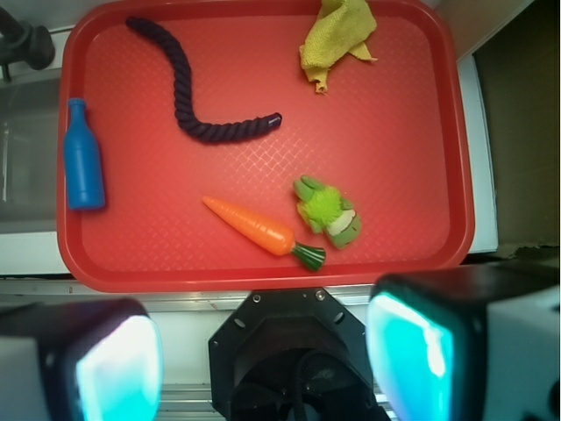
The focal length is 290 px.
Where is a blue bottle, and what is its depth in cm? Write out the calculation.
Location: (82, 158)
Edges: (64, 155), (99, 152)
Size in pixels = √((99 − 64)² + (155 − 152)²) = 35 px
True size ≈ 3.1 cm
Distance from the camera = focal length × true size ÷ size in pixels = 290 × 3.1 ÷ 35 = 25.7 cm
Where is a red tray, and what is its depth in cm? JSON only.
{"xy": [394, 263], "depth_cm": 28.8}
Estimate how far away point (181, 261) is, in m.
0.290
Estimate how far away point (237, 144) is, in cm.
29.6
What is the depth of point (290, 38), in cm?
30.1
